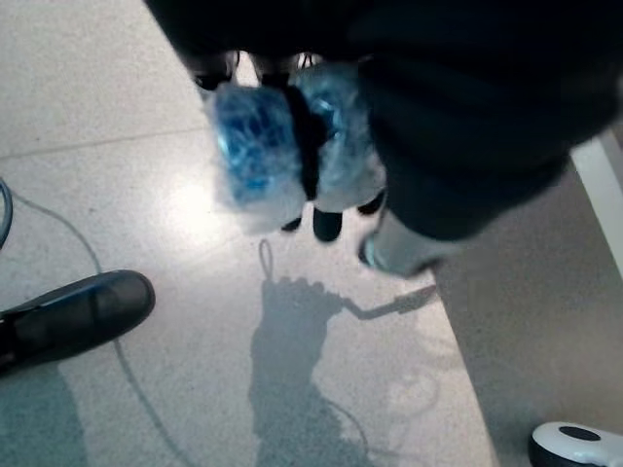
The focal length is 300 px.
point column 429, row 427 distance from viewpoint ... 16.0 inches
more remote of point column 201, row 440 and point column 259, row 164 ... Point column 201, row 440
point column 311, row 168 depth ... 3.7 inches
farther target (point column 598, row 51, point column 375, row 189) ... Point column 375, row 189
